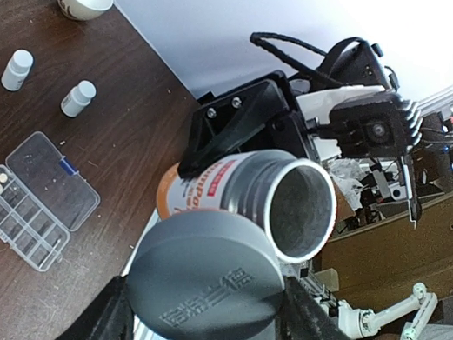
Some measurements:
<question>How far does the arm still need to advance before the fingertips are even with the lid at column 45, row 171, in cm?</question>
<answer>24.2 cm.</answer>
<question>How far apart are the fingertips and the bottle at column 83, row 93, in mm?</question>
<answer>361 mm.</answer>
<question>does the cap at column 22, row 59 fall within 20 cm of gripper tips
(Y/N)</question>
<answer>N.</answer>
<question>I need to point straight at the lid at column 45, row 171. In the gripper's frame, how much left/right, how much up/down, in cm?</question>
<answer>21.2 cm to the left and 9.5 cm down.</answer>
